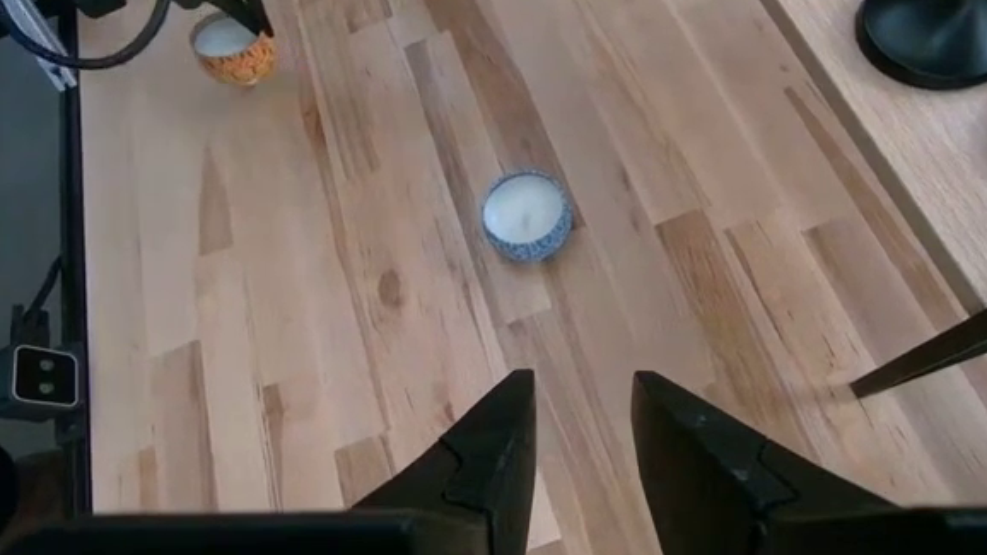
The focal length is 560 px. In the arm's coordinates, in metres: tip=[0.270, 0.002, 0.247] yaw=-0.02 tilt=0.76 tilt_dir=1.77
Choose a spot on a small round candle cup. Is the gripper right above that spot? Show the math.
Small round candle cup: pixel (526, 212)
Where the gripper would land: (639, 476)
Offset right in the image ≈ -0.066 m
Offset up in the image ≈ 0.173 m
Image right, in the arm's axes = (cos(yaw), sin(yaw)) = (cos(-0.02), sin(-0.02)) = (1.000, -0.020)
Image up, in the arm's axes = (-sin(yaw), cos(yaw)) = (0.020, 1.000)
Move = offset right × image right + offset up × image up = -0.066 × (1.000, -0.020) + 0.173 × (0.020, 1.000) = (-0.063, 0.174) m
Target = tip + move = (0.270, 0.002) + (-0.063, 0.174) = (0.207, 0.176) m
Distance to move = √((-0.063)² + 0.174²) = 0.185 m
Lined up (within 0.02 m)? 0.185 ≥ 0.02, so no
